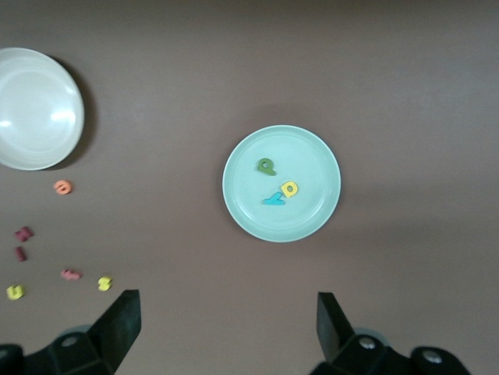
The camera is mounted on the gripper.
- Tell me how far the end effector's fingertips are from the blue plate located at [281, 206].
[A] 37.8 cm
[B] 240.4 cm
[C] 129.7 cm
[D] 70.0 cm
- [A]
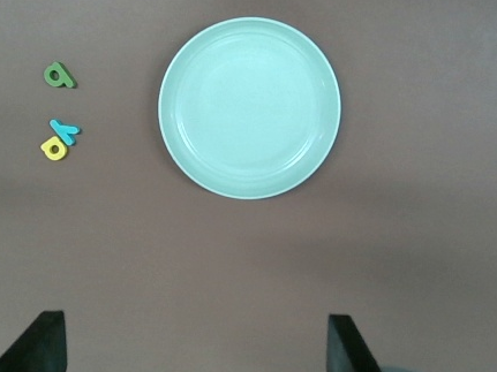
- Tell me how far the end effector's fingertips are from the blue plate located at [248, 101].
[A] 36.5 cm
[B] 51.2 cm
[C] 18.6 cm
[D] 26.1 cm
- [A]
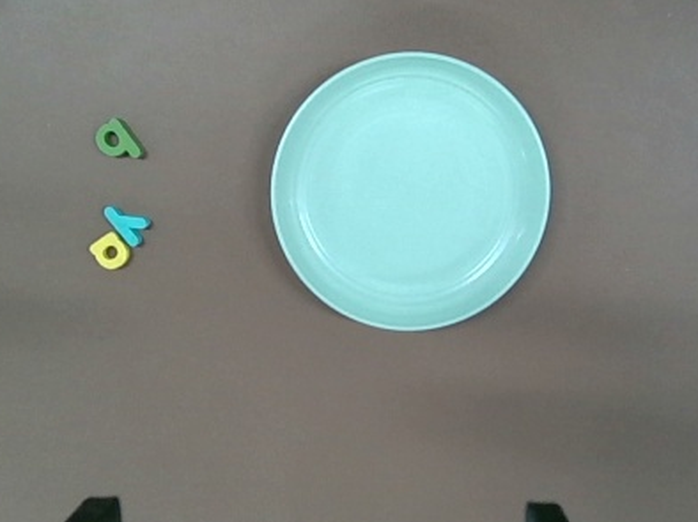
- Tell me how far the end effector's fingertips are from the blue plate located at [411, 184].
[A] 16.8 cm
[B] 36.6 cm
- [B]
